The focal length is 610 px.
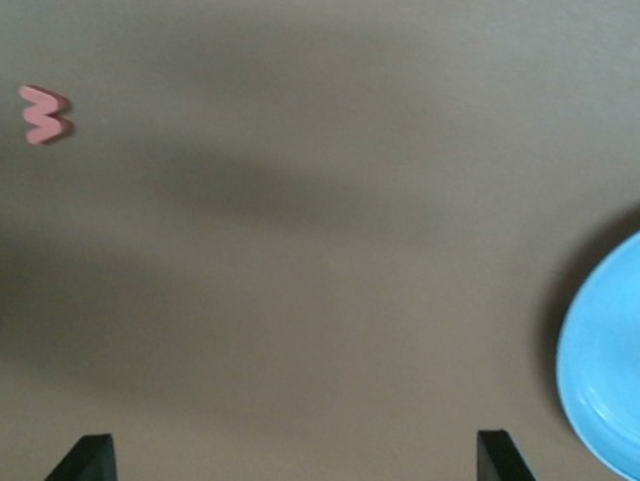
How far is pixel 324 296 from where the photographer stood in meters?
0.396

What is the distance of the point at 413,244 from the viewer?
0.376 metres

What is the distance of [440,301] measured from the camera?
0.386m

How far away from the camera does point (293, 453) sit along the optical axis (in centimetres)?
44.0

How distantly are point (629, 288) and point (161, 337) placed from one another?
0.992ft

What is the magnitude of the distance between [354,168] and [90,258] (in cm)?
18.8

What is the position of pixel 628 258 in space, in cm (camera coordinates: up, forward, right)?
(-1.1, 35.0, 17.9)

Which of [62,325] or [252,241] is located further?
[62,325]

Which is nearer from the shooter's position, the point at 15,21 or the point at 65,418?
the point at 15,21

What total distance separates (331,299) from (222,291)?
0.072 m

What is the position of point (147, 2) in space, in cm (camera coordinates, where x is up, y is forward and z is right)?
(13.8, 35.2, -10.0)

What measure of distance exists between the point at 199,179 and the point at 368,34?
136 millimetres

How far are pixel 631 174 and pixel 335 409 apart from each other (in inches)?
9.47

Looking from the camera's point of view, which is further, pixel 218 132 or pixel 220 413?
pixel 220 413

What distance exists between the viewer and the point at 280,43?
0.349 m

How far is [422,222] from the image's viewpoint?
37.1 cm

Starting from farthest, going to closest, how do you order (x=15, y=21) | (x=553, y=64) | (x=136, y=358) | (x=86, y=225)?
(x=136, y=358) → (x=86, y=225) → (x=15, y=21) → (x=553, y=64)

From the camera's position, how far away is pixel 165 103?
37.0cm

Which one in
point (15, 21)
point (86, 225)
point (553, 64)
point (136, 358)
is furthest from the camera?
point (136, 358)

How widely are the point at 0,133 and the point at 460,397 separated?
344mm

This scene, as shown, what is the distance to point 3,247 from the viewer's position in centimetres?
42.0

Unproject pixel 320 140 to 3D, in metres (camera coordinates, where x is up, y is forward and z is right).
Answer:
(0.060, 0.364, 0.000)

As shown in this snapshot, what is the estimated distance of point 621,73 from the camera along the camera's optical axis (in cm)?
32.6
